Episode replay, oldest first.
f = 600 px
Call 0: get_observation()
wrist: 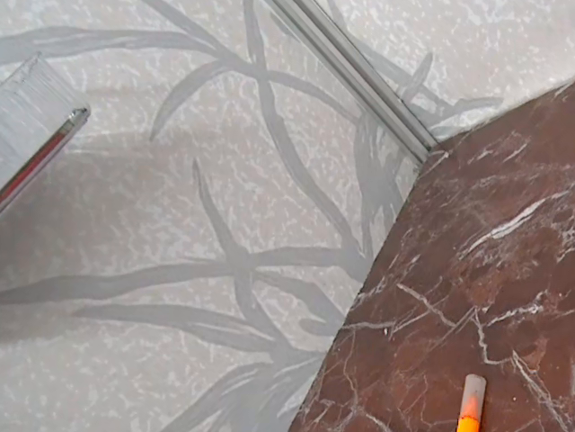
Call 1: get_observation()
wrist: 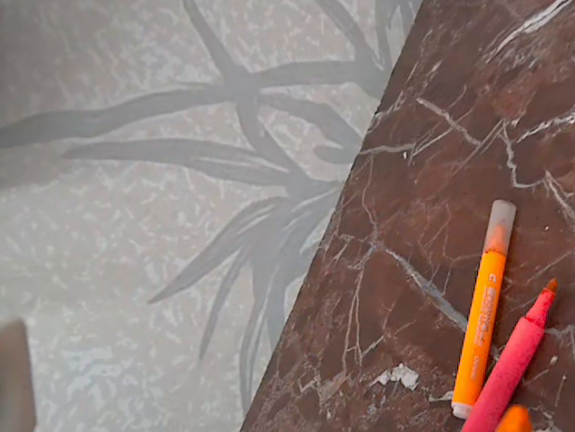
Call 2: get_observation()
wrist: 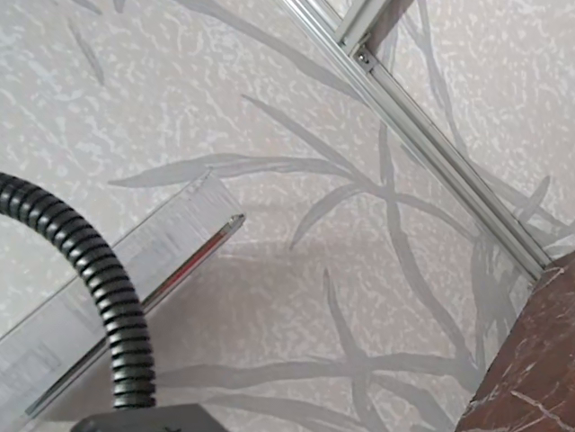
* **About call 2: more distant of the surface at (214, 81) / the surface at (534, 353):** surface at (214, 81)
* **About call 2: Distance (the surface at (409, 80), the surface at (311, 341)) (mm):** 350
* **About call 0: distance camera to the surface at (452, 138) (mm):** 785
